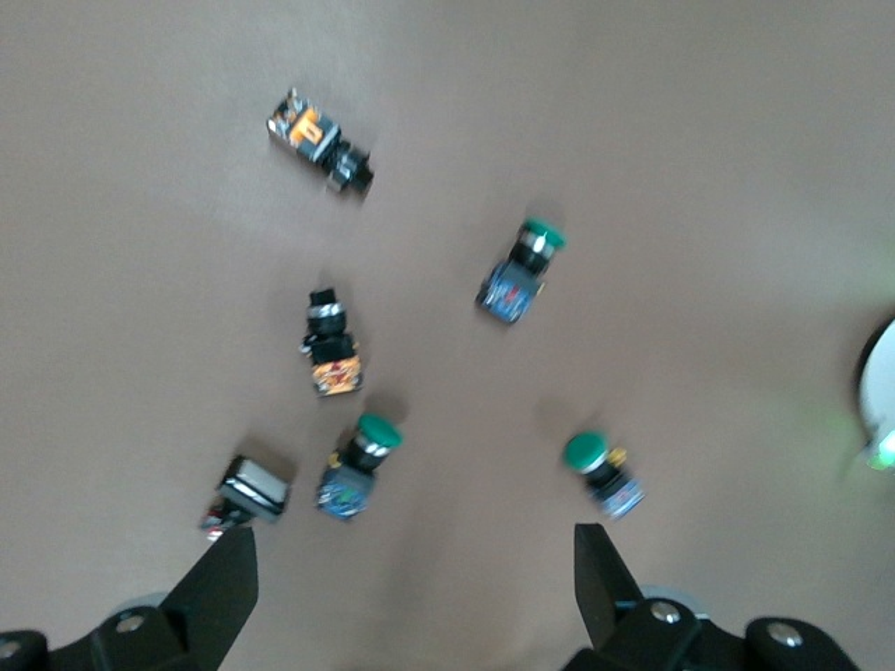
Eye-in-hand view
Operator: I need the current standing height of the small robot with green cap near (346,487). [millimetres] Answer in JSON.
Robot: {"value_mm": 32}
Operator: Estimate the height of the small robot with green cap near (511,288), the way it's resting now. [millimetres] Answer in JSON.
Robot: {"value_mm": 30}
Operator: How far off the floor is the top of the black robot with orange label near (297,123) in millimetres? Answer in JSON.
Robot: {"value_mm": 35}
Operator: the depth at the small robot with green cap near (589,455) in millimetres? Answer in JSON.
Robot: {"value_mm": 455}
